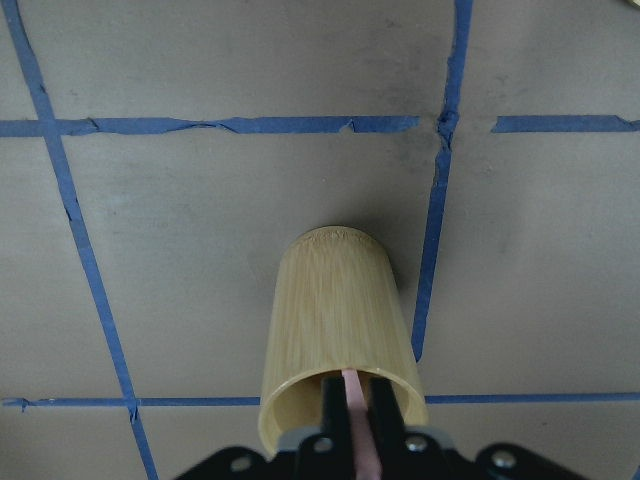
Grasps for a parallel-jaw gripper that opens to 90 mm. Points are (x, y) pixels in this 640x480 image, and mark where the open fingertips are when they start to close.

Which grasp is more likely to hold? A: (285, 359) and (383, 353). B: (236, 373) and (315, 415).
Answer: B

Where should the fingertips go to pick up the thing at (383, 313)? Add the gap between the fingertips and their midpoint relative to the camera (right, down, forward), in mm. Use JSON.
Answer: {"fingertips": [[249, 374], [419, 334]], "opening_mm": 90, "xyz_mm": [3, 60, 233]}

